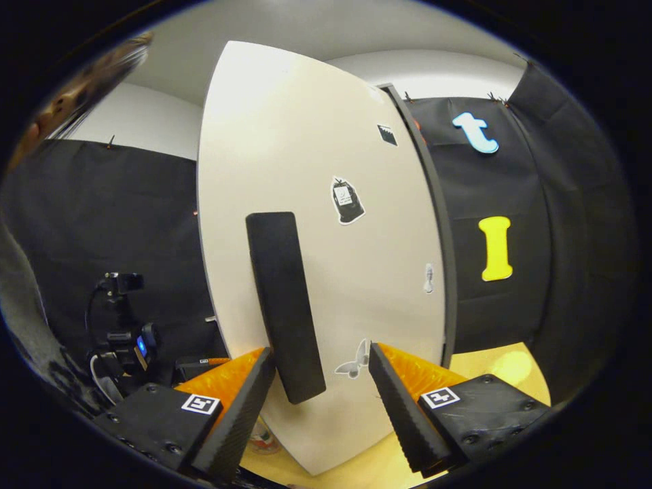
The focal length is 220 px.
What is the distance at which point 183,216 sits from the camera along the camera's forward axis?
107.1 cm

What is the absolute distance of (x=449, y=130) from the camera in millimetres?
769

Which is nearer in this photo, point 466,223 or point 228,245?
point 228,245

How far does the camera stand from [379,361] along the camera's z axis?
115 millimetres

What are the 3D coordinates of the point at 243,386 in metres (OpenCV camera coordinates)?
(-0.040, 0.080, 0.082)

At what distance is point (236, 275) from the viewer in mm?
121

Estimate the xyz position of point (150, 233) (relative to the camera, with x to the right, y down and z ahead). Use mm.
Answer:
(-987, -76, 941)

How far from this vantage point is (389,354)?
0.120m

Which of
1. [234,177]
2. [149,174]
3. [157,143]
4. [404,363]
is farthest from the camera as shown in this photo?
[157,143]

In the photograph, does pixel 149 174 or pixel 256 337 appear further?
pixel 149 174

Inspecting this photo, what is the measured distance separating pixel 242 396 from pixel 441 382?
97 mm

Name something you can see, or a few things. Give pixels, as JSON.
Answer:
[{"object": "cabinet door", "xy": [284, 136]}, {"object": "stickers", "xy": [346, 200]}]

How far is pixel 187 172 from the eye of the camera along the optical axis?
1134mm

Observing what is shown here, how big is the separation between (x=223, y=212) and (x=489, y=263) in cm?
102.7

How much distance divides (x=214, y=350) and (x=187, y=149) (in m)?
1.662

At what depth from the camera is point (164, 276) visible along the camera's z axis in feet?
3.017

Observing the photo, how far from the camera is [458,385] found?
6.4 centimetres

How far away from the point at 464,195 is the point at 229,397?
3.343 feet
